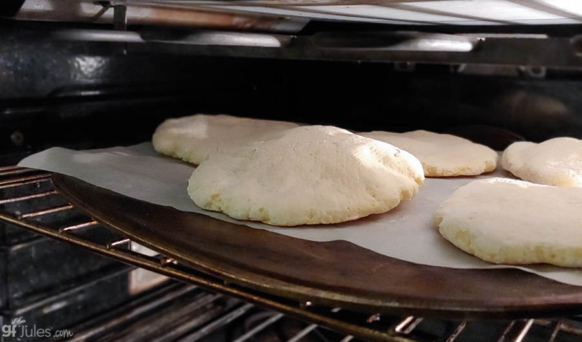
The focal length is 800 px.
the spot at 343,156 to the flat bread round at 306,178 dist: 0.031 metres
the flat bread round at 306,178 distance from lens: 0.458 metres
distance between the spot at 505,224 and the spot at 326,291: 0.105 metres
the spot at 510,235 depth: 0.400 metres
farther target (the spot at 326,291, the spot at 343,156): The spot at 343,156
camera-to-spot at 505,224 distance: 0.410 metres
